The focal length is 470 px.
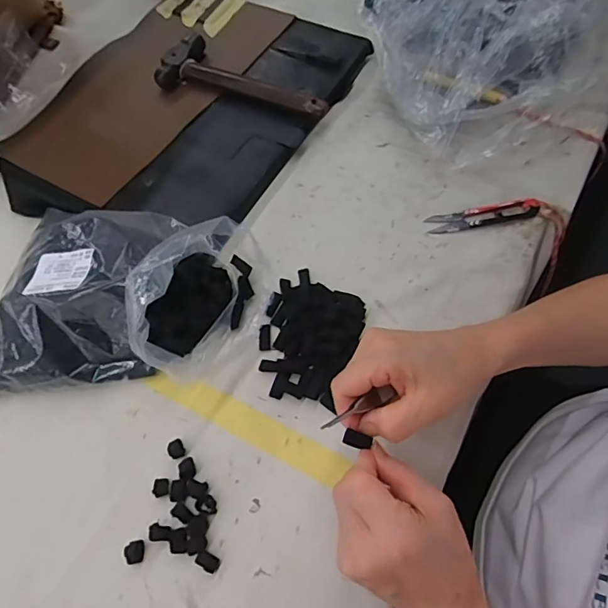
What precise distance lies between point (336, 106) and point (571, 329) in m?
0.35

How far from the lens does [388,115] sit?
53.3cm

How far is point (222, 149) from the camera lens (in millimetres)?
485

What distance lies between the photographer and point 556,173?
0.49 metres

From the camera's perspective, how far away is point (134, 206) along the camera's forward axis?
1.515 ft

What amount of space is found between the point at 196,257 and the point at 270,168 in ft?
0.41

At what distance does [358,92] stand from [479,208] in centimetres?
21.2

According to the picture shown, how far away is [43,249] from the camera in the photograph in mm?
382

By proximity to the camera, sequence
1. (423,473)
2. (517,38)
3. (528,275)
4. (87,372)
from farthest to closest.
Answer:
(517,38) > (528,275) > (87,372) > (423,473)

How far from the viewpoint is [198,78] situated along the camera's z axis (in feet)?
1.73

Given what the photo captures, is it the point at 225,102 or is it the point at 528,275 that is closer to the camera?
the point at 528,275

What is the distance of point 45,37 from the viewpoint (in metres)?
0.61

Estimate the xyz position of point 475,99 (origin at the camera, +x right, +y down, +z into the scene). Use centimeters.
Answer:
(18.4, -22.0, 50.8)

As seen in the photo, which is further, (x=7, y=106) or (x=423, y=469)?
(x=7, y=106)

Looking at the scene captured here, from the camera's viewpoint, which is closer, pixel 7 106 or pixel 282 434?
pixel 282 434

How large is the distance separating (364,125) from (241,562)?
44.2 cm

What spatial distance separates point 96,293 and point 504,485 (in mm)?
388

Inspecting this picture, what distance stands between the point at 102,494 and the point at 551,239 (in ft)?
1.49

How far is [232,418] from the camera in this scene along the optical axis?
14.70 inches

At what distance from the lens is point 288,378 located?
0.38 metres

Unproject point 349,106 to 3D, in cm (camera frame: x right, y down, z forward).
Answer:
(5.2, -22.7, 54.1)

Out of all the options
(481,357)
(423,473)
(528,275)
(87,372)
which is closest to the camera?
(481,357)

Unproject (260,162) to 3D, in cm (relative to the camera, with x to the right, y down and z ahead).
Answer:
(-4.3, -14.3, 47.6)
